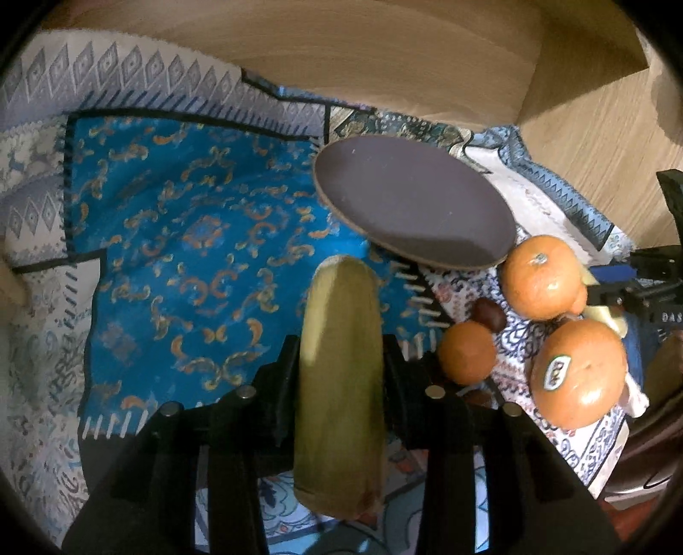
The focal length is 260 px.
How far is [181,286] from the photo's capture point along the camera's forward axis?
0.459 ft

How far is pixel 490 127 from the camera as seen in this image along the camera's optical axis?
1.206 feet

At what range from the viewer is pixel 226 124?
17.0cm

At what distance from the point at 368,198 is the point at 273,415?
0.182 metres

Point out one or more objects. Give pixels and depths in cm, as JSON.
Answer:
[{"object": "brown plate", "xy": [416, 205], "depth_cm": 21.8}]

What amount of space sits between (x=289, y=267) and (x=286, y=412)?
4.01 inches

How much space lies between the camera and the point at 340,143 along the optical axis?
241mm

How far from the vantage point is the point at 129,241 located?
0.148 m

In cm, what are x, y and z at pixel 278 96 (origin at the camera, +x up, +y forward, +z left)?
(18.8, 22.4, 6.7)

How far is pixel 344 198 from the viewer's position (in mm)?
199

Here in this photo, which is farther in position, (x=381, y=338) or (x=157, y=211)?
(x=157, y=211)

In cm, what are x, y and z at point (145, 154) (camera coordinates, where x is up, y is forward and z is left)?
(8.5, 13.2, 13.9)

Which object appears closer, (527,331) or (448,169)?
(527,331)

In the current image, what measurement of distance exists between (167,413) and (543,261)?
20.8 centimetres

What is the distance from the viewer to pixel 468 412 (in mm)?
64

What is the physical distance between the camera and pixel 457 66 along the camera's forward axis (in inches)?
10.43

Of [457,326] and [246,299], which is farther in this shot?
[246,299]

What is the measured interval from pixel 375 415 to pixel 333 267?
6.3 centimetres
